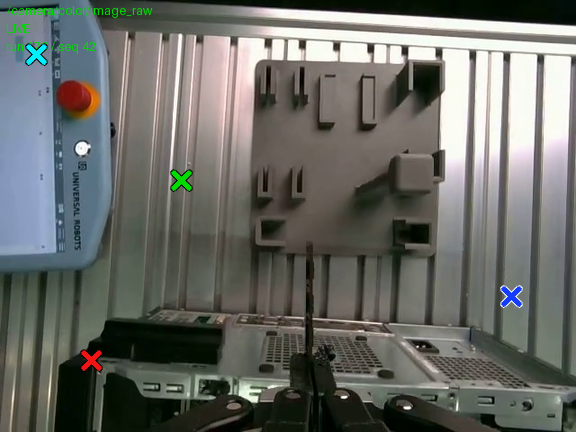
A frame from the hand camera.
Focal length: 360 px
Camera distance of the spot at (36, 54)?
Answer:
Approximately 370 millimeters.
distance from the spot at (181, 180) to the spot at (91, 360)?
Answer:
Approximately 219 millimeters.
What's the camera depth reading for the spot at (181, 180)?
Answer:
Approximately 404 millimeters.
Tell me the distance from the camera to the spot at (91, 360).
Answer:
Approximately 235 millimeters.
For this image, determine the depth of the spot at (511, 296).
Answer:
Approximately 402 millimeters.
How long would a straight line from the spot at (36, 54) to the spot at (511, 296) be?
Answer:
Approximately 582 millimeters.
